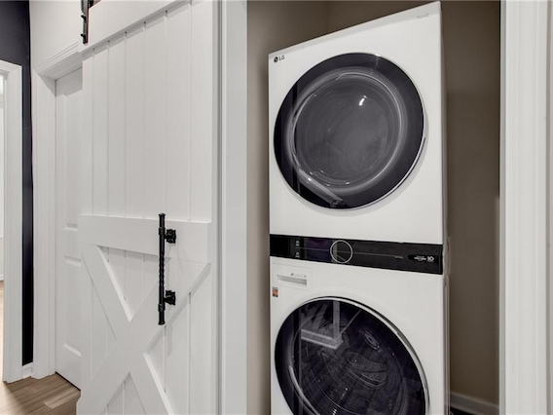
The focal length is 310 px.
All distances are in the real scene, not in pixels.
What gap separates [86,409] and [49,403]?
17.8 inches

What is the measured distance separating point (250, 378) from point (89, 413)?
0.99 meters

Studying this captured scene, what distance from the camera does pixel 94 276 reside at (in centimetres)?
160

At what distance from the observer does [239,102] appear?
1.20 meters

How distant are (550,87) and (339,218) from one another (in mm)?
660

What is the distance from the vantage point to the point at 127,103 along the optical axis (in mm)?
1454

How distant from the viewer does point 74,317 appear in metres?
2.08

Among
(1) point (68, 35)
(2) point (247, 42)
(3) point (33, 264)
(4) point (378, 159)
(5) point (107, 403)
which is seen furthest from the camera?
(3) point (33, 264)

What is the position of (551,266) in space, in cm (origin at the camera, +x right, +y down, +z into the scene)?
(63, 13, 70)

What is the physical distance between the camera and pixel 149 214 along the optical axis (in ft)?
4.47

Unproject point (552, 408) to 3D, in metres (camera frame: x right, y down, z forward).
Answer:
(0.63, 0.46, 0.70)

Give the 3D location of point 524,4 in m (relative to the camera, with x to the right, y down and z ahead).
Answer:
(0.57, -0.47, 0.71)

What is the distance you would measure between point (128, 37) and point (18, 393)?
2202 mm

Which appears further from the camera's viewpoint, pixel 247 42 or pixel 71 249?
pixel 71 249

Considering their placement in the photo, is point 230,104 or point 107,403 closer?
point 230,104

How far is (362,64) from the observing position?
3.54 feet

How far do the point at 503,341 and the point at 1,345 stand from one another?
340cm

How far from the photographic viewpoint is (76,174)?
205cm

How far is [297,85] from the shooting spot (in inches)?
47.6

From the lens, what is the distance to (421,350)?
3.21 ft

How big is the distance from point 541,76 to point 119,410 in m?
1.99

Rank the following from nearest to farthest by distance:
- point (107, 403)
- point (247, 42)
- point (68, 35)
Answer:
point (247, 42)
point (107, 403)
point (68, 35)

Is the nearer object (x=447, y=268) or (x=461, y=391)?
(x=447, y=268)
